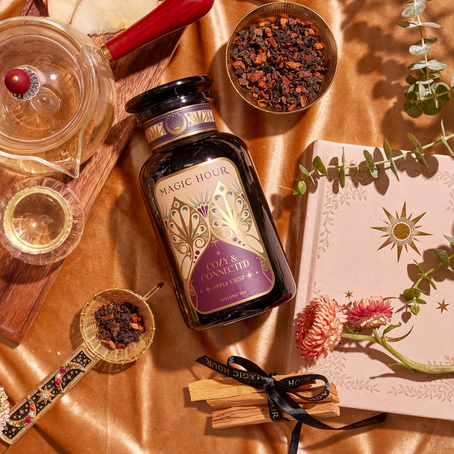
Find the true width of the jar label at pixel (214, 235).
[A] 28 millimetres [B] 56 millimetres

B

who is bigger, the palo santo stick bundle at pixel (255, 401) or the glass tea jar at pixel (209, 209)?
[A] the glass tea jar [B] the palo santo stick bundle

A

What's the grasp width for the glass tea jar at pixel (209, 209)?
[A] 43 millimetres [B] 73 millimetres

B

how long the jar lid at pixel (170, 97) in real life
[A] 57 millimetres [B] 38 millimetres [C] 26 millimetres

A

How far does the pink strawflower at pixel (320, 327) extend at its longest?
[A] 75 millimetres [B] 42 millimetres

B

